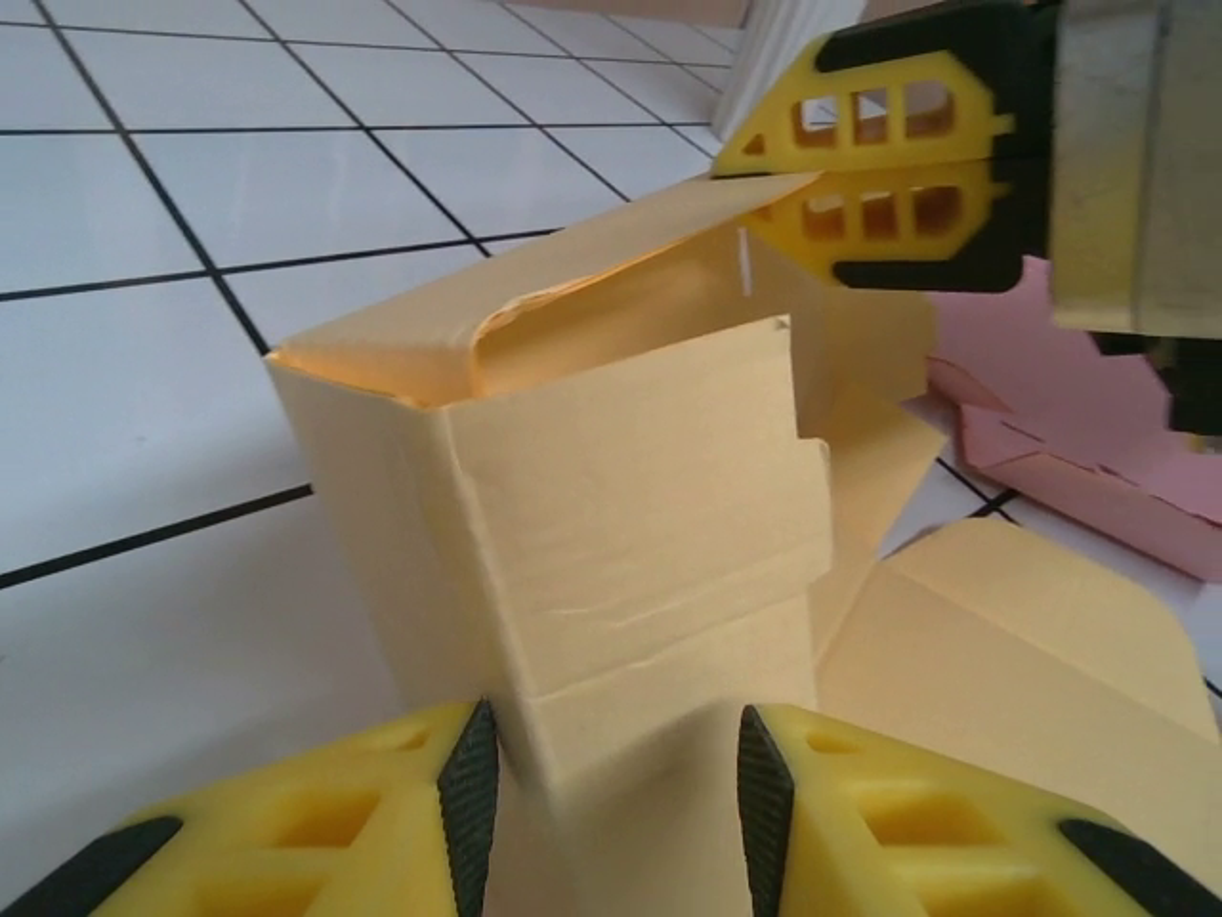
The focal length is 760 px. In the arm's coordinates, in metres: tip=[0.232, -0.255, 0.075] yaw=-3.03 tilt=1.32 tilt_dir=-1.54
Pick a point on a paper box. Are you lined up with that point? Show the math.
Paper box: pixel (631, 497)
Spot straight below the gripper: (618, 737)
Gap right in the image ≈ -0.008 m
Gap up in the image ≈ 0.010 m
Image right, in the arm's axes = (cos(yaw), sin(yaw)) = (cos(-3.03), sin(-3.03)) = (-0.994, -0.111)
Image up, in the arm's axes = (-sin(yaw), cos(yaw)) = (0.111, -0.994)
Move = gap right * image right + gap up * image up = -0.008 * (-0.994, -0.111) + 0.010 * (0.111, -0.994) = (0.009, -0.009) m
Target = tip + move = (0.232, -0.255) + (0.009, -0.009) = (0.241, -0.264) m
Distance to move = sqrt(0.009^2 + (-0.009)^2) = 0.013 m
Lined up (within 0.02 m)? 0.013 < 0.02, so yes
